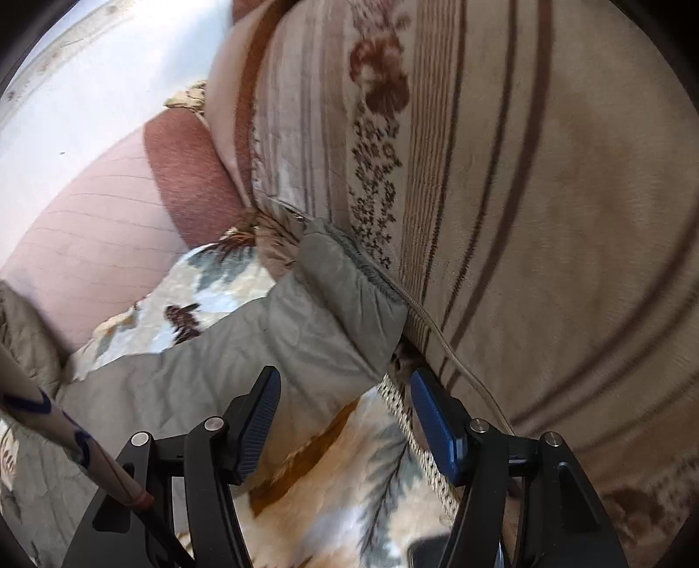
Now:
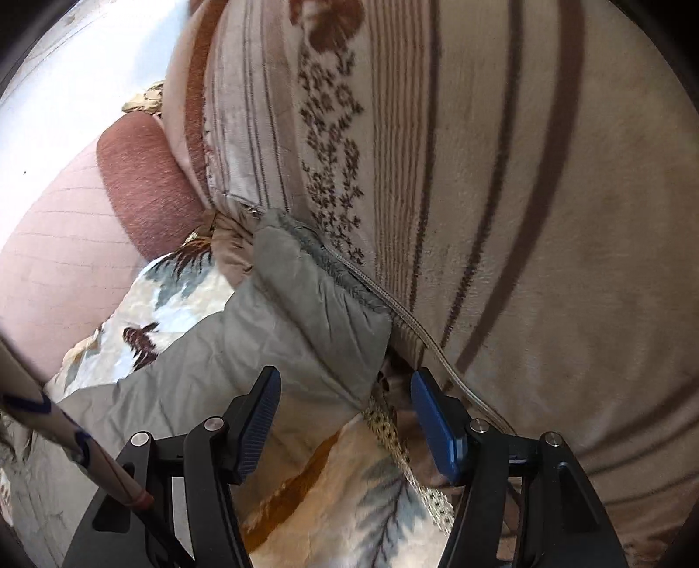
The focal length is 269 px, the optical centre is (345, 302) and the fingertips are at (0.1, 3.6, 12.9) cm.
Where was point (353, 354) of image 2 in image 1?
[377, 334]
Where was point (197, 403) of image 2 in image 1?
[241, 371]
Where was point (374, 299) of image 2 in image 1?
[395, 295]
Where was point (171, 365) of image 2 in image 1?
[216, 339]
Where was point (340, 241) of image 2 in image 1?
[374, 250]
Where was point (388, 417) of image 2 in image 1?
[397, 391]
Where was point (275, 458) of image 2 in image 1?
[307, 416]
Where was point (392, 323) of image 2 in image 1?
[407, 313]
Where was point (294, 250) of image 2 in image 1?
[338, 253]
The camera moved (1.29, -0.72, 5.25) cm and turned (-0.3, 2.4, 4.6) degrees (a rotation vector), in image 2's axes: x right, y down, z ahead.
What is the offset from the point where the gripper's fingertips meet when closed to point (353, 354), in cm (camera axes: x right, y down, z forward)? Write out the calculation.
Match in image 1: (377, 334)
Lens distortion: small
Corrected for the turn = (377, 334) rotated by (0.3, -2.4, -4.6) degrees = (368, 330)
Shift in y = 330 - 354 = -24 px
Pixels from centre = 330 - 302 = 28 px
Depth = (focal length * move down - pixels from centre * move ahead) / shift = (269 * (-0.72) - 28 * 5.25) / (-24) = (-193.68 - 147) / (-24) = -340.68 / (-24) = 14.2 cm
Right of the camera = (x - centre x) * depth / focal length = (353 - 345) * 14.2 / 269 = 0.4 cm
Down from the camera = (y - centre y) * depth / focal length = (354 - 302) * 14.2 / 269 = 2.7 cm
From the fingertips = (right, down, depth) - fingertips = (0.4, 2.7, 14.2) - (0.1, 3.6, 12.9) = (0.3, -0.9, 1.3) cm
Is that point where the fingertips would close? maybe
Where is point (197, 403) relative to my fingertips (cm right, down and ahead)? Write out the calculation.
Match in image 1: (241, 371)
Lens distortion: too large to triangulate
Depth ~ 17.3 cm
Right of the camera ~ -11.4 cm
Down from the camera ~ 7.7 cm
From the fingertips = (right, down, depth) - fingertips = (-11.4, 7.7, 17.3) - (0.1, 3.6, 12.9) = (-11.5, 4.1, 4.4) cm
Is that point where the fingertips would close? no
